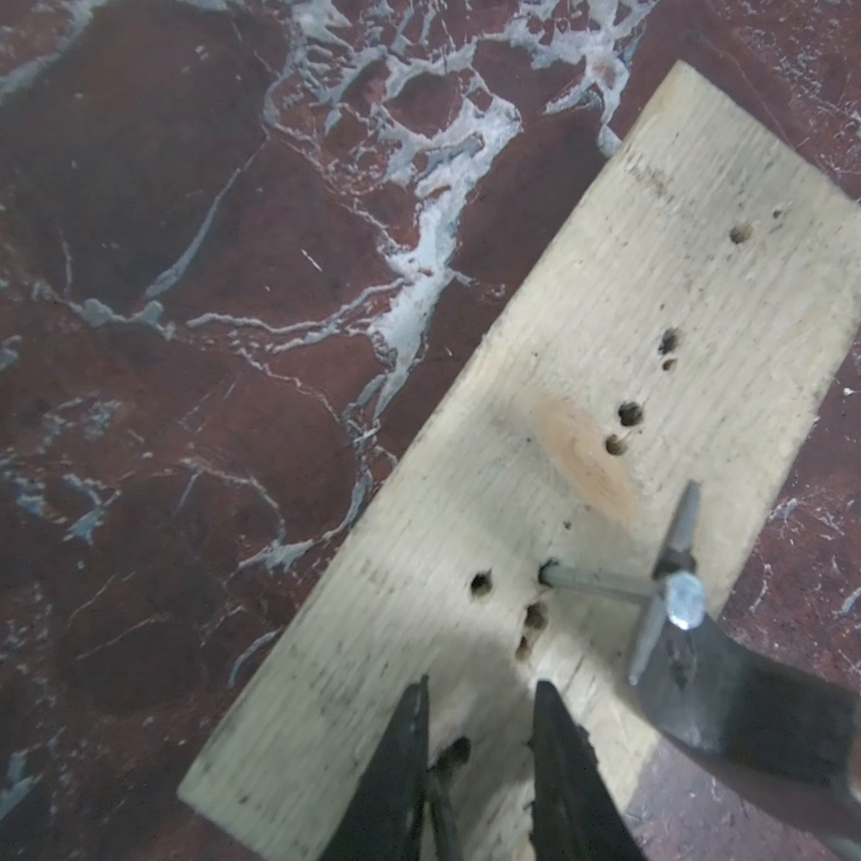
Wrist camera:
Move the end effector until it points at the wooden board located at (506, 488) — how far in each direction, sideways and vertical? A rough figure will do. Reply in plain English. 0 inches right and 1 inch up.
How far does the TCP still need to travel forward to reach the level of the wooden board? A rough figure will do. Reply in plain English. The wooden board: 1 inch.
